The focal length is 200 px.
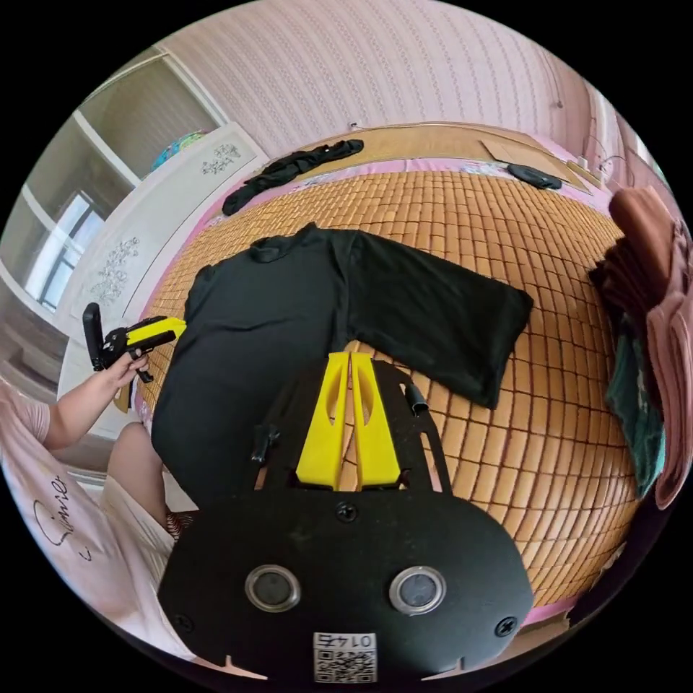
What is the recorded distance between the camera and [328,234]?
14.15 inches

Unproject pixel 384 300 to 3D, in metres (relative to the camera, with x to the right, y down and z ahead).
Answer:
(0.052, -0.072, 0.273)

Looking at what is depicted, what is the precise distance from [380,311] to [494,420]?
19.4 centimetres

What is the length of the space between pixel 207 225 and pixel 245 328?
103.8 centimetres

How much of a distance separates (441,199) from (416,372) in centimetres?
38.0

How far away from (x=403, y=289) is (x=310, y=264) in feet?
0.618

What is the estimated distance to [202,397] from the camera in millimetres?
315

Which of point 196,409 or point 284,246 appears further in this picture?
point 284,246

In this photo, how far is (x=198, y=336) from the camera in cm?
38.6

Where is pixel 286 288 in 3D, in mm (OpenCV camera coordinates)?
(-111, -118, 352)

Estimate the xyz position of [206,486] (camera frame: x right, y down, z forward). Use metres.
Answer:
(-0.237, 0.226, 0.246)

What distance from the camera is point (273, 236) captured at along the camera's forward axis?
17.06 inches

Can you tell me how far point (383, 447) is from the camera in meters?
0.066

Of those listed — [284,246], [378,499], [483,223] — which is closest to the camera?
[378,499]

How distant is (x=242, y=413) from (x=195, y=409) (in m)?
0.130

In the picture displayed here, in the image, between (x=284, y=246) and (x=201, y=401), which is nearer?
(x=201, y=401)

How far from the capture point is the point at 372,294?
28.4cm

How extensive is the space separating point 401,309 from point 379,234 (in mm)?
177

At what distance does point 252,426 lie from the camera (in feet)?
0.867

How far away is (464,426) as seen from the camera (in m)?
0.182

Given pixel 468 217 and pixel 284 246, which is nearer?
pixel 468 217

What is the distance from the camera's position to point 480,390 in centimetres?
18.9

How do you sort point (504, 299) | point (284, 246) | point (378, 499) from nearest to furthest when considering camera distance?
point (378, 499) < point (504, 299) < point (284, 246)
